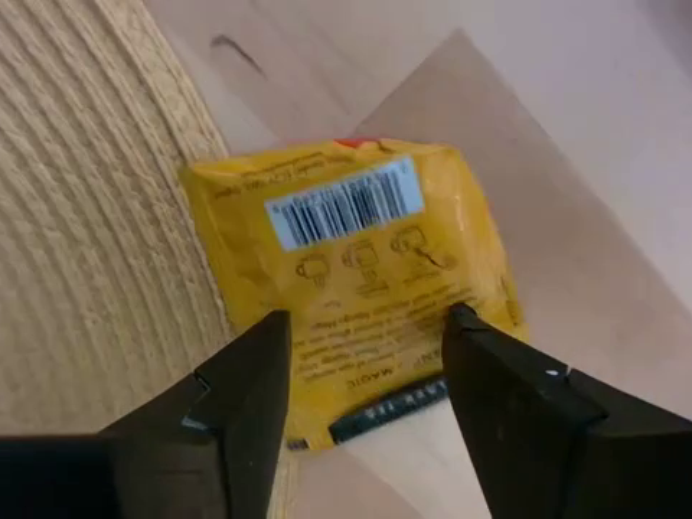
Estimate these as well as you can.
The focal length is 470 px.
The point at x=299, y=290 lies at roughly 10 centimeters from the camera.
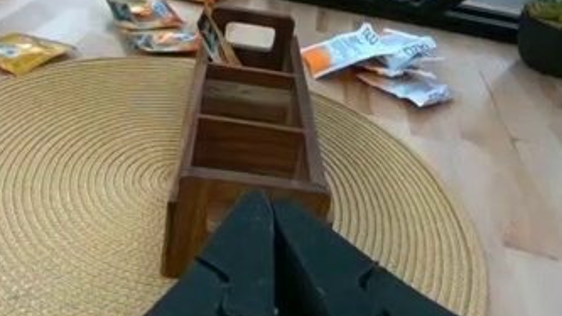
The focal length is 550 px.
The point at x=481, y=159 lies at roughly 45 centimeters from the camera.
